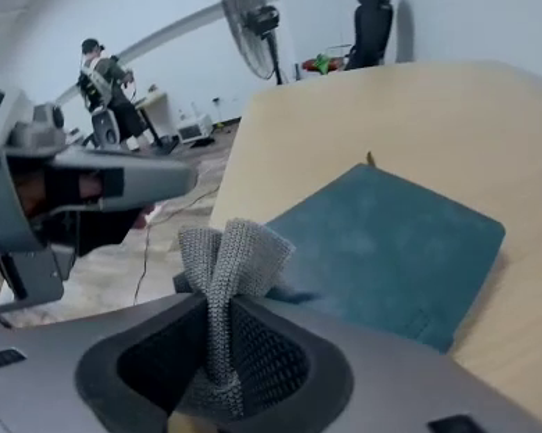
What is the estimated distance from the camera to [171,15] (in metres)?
1.55

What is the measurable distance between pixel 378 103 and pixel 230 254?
16.55 inches

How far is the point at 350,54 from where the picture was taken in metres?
1.40

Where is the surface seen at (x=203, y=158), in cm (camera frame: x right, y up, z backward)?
(-72.3, 63.1, -215.8)

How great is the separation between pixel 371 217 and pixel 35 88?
15.881 ft

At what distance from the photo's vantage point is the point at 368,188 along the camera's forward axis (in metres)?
0.19

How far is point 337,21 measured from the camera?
1.67 metres

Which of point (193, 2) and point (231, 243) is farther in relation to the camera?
point (193, 2)

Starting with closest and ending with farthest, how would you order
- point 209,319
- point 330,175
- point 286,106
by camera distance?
point 209,319 → point 330,175 → point 286,106

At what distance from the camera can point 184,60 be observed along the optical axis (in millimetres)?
2000

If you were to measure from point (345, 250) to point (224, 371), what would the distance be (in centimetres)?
10.8

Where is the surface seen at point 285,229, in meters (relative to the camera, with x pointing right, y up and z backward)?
(0.012, -0.011, -0.175)

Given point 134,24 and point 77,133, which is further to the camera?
point 77,133

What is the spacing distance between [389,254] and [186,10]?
2815 millimetres

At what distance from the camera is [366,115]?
0.34m

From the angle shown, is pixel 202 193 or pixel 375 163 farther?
pixel 202 193

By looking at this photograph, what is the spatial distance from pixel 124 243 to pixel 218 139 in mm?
1675

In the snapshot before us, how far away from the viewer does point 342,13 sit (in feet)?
5.24

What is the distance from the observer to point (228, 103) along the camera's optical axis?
8.028 ft

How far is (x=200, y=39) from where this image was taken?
184.4 cm

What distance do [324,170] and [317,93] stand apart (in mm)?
343

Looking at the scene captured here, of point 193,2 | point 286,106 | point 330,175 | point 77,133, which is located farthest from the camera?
point 77,133

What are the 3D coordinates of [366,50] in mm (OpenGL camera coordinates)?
(682, 1038, -1130)
